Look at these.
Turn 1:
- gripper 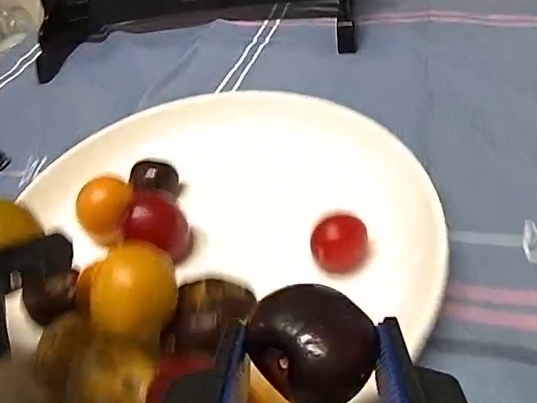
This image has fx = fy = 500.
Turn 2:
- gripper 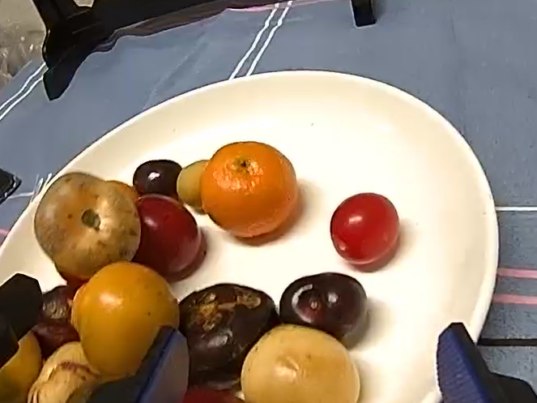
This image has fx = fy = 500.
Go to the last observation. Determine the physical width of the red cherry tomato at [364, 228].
0.029 m.
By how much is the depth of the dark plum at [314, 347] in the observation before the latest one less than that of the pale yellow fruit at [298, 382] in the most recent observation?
0.041 m.
